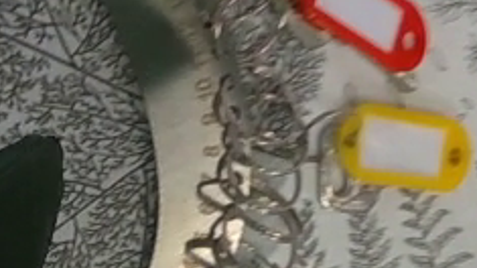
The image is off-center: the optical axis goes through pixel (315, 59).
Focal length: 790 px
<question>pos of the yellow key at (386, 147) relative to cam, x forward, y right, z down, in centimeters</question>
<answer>(22.0, 2.0, 2.5)</answer>
